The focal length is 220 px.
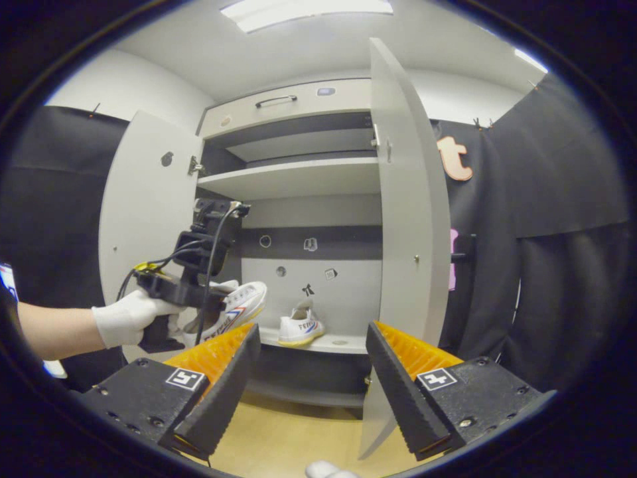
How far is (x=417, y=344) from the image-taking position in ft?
0.33

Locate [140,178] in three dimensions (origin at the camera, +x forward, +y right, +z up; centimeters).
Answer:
(32.9, -39.5, 15.7)

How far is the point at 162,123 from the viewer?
0.35 metres

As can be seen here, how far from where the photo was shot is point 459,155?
0.82 metres

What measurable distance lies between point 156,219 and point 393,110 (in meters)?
0.52

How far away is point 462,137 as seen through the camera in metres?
0.81

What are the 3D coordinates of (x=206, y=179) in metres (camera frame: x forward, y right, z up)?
(0.513, -0.313, 0.192)

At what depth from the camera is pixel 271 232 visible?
760 millimetres

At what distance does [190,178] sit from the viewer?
485 millimetres

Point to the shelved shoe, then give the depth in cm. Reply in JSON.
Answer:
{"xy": [299, 327], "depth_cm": 42.3}

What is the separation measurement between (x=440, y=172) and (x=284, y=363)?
73.9 cm

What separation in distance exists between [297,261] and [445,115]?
47.57 inches

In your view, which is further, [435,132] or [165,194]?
[435,132]

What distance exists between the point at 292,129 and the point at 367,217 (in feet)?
1.30

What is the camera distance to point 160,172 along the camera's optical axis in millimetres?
381

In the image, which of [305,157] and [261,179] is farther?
[305,157]

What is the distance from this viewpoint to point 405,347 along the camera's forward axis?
0.10 meters

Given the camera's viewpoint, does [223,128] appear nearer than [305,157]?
Yes
